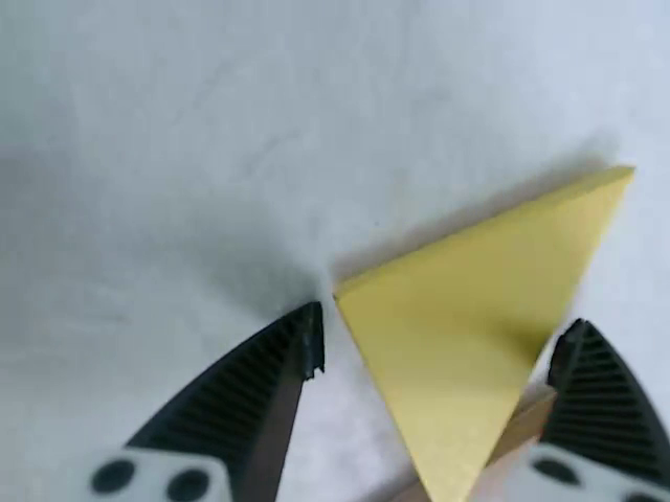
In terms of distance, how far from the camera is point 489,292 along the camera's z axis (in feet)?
0.381

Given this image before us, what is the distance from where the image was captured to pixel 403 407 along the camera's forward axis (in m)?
0.124

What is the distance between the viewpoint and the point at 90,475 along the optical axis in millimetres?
72

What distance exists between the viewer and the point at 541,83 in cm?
10.3

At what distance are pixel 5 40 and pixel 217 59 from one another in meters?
0.045

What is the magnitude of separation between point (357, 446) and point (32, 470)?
3.82 inches

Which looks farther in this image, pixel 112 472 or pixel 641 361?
pixel 641 361

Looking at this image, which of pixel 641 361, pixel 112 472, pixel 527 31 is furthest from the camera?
pixel 641 361

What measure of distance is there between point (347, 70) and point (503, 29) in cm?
3.4

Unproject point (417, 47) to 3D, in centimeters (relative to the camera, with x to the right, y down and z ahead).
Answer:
(1.6, -4.4, 10.2)

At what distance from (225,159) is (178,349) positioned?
54 mm

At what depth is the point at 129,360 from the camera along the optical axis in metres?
0.128

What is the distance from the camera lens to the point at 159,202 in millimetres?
113

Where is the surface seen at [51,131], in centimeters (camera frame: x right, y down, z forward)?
(-6.5, -2.7, 10.6)

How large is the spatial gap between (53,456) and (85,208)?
79 millimetres

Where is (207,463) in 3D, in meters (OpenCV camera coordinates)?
(-0.022, 0.034, 0.076)

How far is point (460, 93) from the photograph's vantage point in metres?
0.105

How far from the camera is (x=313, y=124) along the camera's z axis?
108 millimetres

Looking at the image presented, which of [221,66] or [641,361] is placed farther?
[641,361]

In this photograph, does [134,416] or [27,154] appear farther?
[134,416]

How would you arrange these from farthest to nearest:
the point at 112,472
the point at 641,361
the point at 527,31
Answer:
the point at 641,361 → the point at 527,31 → the point at 112,472

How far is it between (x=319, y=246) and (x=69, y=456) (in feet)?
0.324

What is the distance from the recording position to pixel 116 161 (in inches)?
4.30
